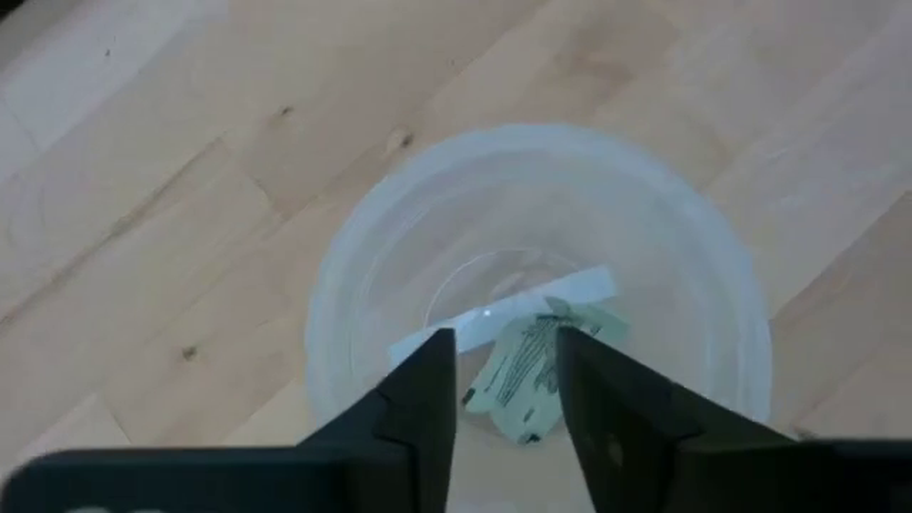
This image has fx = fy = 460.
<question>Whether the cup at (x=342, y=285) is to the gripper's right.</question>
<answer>no</answer>
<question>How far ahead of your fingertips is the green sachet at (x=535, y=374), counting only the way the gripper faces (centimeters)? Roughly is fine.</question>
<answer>3 cm forward.</answer>
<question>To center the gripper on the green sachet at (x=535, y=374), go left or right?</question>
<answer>Right, as far as I can tell.</answer>
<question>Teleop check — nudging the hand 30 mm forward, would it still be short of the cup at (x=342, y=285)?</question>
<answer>no</answer>
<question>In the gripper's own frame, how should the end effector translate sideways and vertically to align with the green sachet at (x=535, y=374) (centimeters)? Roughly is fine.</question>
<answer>Move 1 cm right and 3 cm down.</answer>
